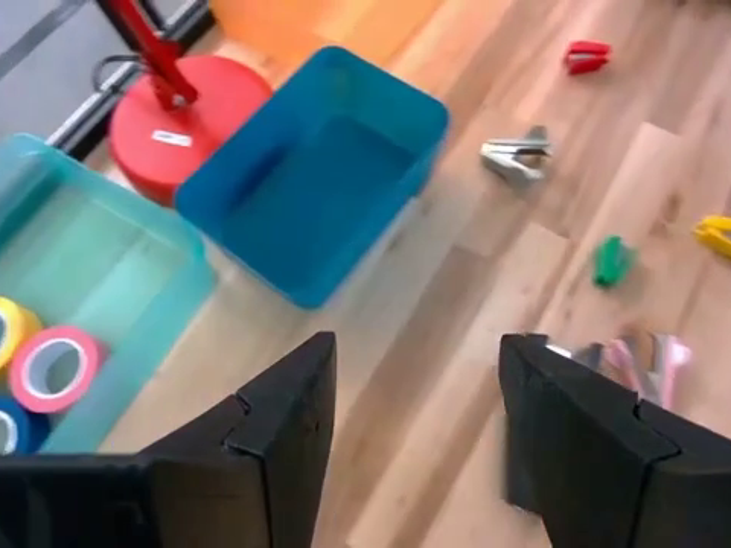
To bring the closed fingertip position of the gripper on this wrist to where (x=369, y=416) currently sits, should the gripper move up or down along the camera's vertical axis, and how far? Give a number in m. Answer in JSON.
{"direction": "down", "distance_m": 0.082}

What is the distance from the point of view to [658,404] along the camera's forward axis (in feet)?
1.108

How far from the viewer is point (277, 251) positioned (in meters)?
0.403

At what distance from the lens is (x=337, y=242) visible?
0.405 meters

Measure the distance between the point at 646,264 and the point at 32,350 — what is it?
468mm

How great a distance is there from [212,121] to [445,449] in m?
0.325

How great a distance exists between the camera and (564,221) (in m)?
0.405

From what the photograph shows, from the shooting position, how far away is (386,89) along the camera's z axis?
15.53 inches

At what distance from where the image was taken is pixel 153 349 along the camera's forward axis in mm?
353

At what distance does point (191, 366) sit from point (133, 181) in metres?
0.165

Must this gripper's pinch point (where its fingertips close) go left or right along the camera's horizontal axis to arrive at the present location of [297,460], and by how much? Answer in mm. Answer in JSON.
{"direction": "left", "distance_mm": 22}

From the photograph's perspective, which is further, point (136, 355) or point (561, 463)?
point (136, 355)

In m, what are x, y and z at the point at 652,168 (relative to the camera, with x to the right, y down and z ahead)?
(0.249, -0.092, 0.421)

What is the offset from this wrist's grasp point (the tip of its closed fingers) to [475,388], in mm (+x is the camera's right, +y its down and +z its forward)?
(69, 64, 249)

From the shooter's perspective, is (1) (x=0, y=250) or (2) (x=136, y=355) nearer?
(2) (x=136, y=355)

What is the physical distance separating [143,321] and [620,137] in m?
0.417

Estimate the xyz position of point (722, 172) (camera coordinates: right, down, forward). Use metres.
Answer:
(0.308, -0.087, 0.417)

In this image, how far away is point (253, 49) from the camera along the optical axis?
482 mm

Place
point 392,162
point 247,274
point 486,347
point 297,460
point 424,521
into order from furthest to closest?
1. point 392,162
2. point 247,274
3. point 486,347
4. point 424,521
5. point 297,460

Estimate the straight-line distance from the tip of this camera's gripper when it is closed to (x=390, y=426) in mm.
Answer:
258

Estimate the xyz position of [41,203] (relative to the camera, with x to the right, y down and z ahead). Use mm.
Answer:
(-276, -60, 422)

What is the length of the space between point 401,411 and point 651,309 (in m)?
0.209

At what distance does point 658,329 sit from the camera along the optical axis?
36.9 cm

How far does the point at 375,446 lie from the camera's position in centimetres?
34.6

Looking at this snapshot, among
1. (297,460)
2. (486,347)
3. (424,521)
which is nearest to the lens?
(297,460)

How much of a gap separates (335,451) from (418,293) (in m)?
0.133
